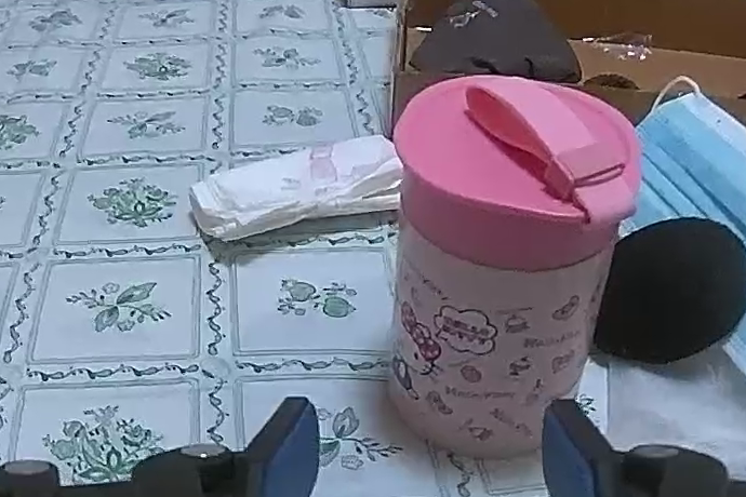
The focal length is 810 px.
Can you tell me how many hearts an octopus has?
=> An octopus has three hearts.
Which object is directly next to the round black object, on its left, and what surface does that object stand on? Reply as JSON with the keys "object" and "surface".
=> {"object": "pink lidded cup", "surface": "patterned tablecloth"}
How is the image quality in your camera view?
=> The picture is somewhat soft and grainy, but the main objects are still easy to make out.
Guess how far the pink cup @ [510, 280] is from the lens. Tell me briefly.
=> 10.9 in.
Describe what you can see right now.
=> A pink cup with a lid stands on a tablecloth with green plant designs, with a folded white item, a round black object, a blue face mask and a cardboard box around it, and your gripper's fingers at the bottom edge.
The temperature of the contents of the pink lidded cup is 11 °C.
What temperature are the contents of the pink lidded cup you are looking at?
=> The contents of the pink lidded cup are at 11 °C.
Ignore everything else; how wide is the pink cup @ [510, 280]? Tell me briefly.
=> About 3.2 in across.
Camera distance of the white rolled cloth @ [300, 195]? Tell me briefly.
=> Around 16.8 in.
